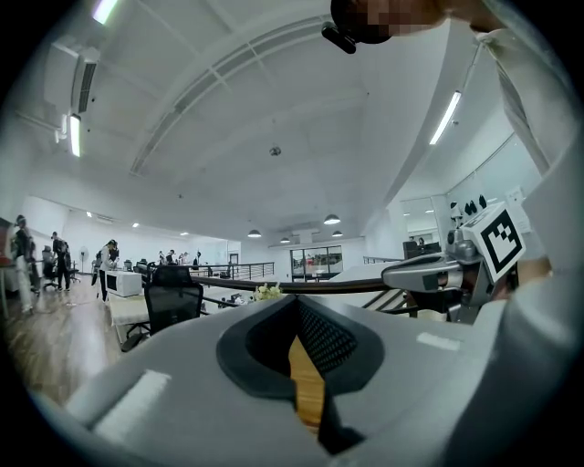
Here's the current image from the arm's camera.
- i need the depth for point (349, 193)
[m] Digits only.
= 4.53
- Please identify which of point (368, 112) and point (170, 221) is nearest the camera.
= point (368, 112)
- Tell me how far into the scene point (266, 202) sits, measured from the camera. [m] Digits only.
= 4.97
